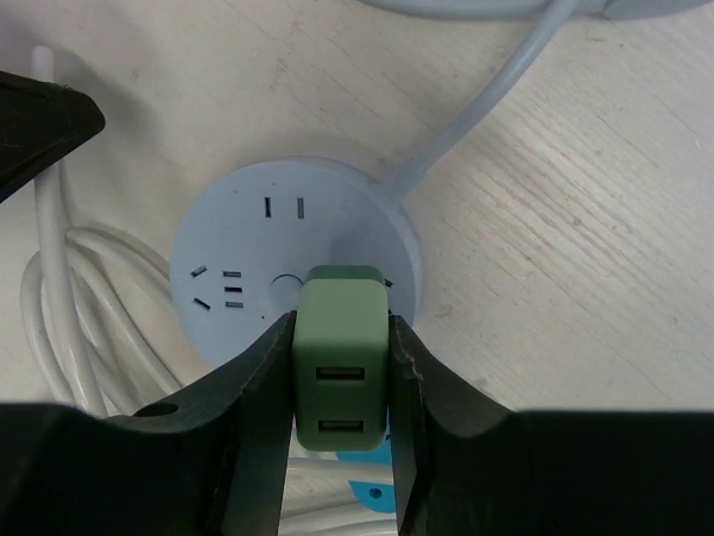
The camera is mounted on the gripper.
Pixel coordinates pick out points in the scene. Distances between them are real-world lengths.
How far are the spot at (656, 63) and the spot at (226, 119) from each other?
Approx. 16.5 cm.
The spot at (227, 523) vs the spot at (184, 190), which is nearer the lens?
The spot at (227, 523).
Depth-wise, which is further back, the spot at (326, 493) or the spot at (656, 63)?
The spot at (326, 493).
How far off is the spot at (227, 523) from the spot at (184, 190)?
Approx. 16.6 cm.
What's the depth of the spot at (335, 523) in this frame?
Approx. 24.0 cm.
Tell me the distance from the camera to the spot at (226, 119).
Approx. 19.7 cm.
Camera distance of the spot at (157, 183)?
Approx. 21.0 cm.
What is the Euclidean distance between the spot at (157, 183) and the spot at (326, 493)?
Approx. 17.2 cm.
